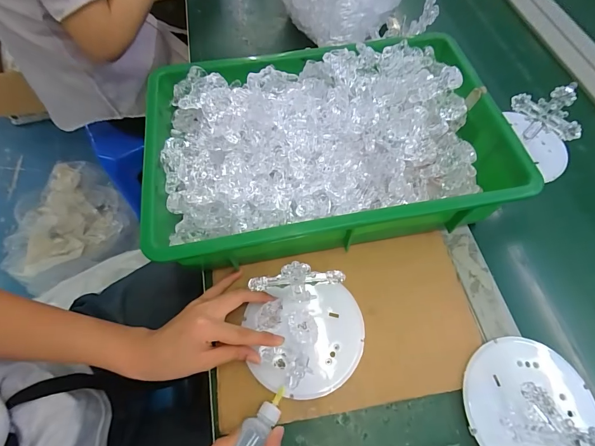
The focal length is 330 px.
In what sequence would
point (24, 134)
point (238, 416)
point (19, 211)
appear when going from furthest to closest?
point (24, 134) → point (19, 211) → point (238, 416)

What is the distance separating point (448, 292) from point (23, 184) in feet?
5.72

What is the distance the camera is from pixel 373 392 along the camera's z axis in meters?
0.33

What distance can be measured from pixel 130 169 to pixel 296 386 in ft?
2.69

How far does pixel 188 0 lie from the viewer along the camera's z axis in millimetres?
679

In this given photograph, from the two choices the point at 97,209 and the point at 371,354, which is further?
the point at 97,209

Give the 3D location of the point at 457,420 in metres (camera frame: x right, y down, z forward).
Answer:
(0.158, 0.194, 0.320)

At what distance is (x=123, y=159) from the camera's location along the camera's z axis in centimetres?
88.0

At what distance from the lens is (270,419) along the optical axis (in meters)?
0.31

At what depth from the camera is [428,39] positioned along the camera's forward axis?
445 mm

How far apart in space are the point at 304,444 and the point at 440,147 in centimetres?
37.0

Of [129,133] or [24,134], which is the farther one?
[24,134]

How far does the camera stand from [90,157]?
148.9 centimetres

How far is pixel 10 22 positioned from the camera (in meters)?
0.56

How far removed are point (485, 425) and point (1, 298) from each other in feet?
1.58

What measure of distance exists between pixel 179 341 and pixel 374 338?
0.20m

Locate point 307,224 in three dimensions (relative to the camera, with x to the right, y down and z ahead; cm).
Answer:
(1.1, 0.1, 32.2)

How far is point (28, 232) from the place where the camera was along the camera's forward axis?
1063 millimetres

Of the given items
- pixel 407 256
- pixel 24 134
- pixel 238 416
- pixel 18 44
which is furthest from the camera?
pixel 24 134

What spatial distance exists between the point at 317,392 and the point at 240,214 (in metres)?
0.20

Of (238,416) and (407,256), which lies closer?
(238,416)

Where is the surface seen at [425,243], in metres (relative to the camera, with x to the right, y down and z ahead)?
(0.160, 0.026, 0.400)

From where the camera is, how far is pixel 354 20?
19.91 inches
